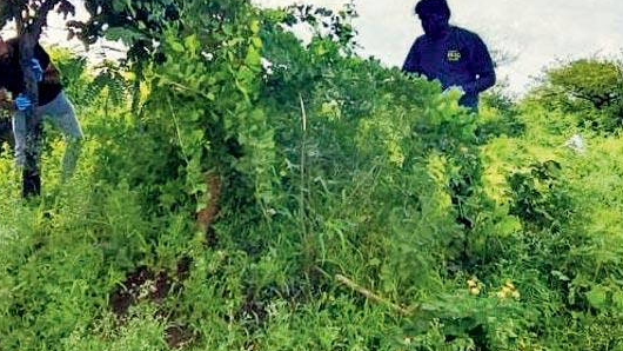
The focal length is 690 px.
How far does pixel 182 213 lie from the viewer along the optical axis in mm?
4538

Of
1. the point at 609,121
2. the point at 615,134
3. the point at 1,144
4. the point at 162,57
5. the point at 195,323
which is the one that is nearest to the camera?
the point at 195,323

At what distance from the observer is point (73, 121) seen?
6.85m

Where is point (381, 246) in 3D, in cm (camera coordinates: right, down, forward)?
(42, 42, 410)

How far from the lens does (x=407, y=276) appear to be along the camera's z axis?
3959 mm

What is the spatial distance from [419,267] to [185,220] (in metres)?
1.58

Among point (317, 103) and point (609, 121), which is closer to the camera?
point (317, 103)

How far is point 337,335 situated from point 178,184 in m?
1.62

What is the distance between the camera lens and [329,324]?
3.70 metres

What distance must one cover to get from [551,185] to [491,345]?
1758 millimetres

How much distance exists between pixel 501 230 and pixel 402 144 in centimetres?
80

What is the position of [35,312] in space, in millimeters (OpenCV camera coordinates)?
(-1645, 823, 4249)

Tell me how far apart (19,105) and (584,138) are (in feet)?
19.4

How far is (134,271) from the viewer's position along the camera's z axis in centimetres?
457

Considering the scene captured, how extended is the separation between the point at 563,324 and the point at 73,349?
9.00 ft

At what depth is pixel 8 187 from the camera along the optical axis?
591 centimetres

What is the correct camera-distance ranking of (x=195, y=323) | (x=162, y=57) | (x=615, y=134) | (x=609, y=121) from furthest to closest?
(x=609, y=121), (x=615, y=134), (x=162, y=57), (x=195, y=323)

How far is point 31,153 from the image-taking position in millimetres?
6164

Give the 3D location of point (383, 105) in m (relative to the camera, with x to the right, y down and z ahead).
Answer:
(0.46, -0.44, 4.30)

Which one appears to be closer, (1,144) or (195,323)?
(195,323)

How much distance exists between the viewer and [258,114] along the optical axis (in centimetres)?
401

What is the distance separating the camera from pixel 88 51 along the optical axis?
203 inches

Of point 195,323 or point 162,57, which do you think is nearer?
point 195,323
